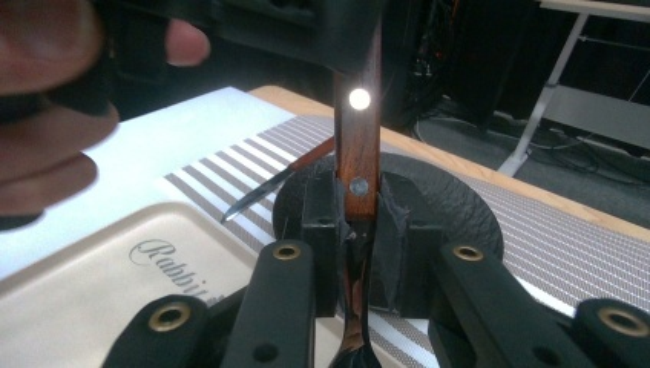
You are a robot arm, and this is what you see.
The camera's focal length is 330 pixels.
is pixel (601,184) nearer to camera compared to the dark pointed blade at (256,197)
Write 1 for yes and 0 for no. 0
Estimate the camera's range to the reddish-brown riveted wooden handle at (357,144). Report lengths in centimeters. Looks like 8.6 centimeters.
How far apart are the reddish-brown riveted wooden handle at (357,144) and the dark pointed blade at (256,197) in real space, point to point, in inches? Around 11.1 inches, point to point.
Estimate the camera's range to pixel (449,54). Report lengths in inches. I'd say 73.7 inches.
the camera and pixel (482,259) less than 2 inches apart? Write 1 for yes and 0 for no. 0
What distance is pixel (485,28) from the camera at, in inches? Looks like 60.6 inches.
